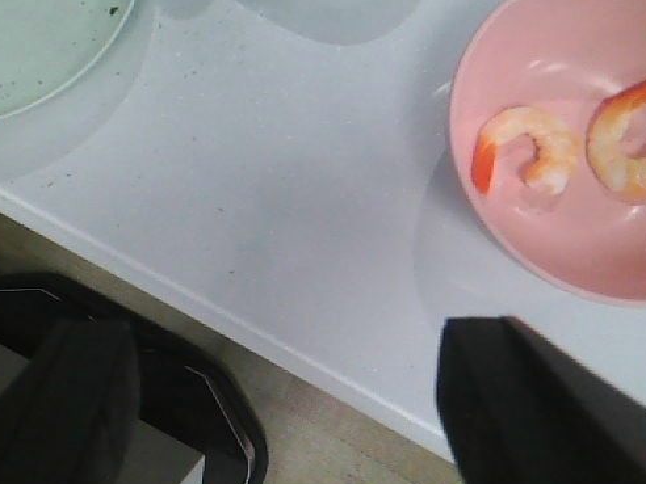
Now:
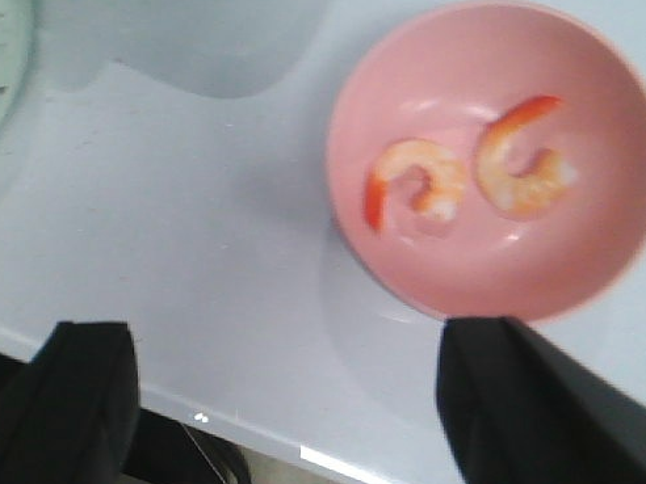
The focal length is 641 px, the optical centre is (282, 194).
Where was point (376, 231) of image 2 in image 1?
[483, 194]
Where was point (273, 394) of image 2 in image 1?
[353, 344]
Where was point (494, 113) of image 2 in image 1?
[615, 87]
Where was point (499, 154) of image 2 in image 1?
[615, 131]
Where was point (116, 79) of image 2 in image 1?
[227, 12]
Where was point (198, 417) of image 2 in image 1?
[276, 357]
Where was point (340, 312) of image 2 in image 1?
[429, 273]
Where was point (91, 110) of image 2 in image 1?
[199, 41]
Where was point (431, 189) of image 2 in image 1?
[541, 159]
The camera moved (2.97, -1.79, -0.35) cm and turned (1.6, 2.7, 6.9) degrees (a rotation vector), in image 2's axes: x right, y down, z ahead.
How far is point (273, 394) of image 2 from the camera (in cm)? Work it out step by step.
Match in image 1: (353, 344)
Lens distortion: small
Corrected for the turn = (353, 344) rotated by (-1.6, -2.7, -6.9) degrees = (342, 354)
Disparity in x = 342 − 273 = 69 px
Pixels from centre = 342 − 282 = 60 px
Depth = (focal length × move right − pixels from centre × move ahead) ÷ disparity = (641 × 2.97 − 60 × (-0.35)) ÷ 69 = (1903.77 − (-21)) ÷ 69 = 1924.77 ÷ 69 = 27.9 cm
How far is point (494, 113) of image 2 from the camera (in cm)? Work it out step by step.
Match in image 1: (615, 87)
Lens distortion: small
Corrected for the turn = (615, 87) rotated by (-1.6, -2.7, -6.9) degrees = (562, 71)
Disparity in x = 562 − 494 = 68 px
Pixels from centre = 562 − 282 = 280 px
Depth = (focal length × move right − pixels from centre × move ahead) ÷ disparity = (641 × 2.97 − 280 × (-0.35)) ÷ 68 = (1903.77 − (-98)) ÷ 68 = 2001.77 ÷ 68 = 29.4 cm
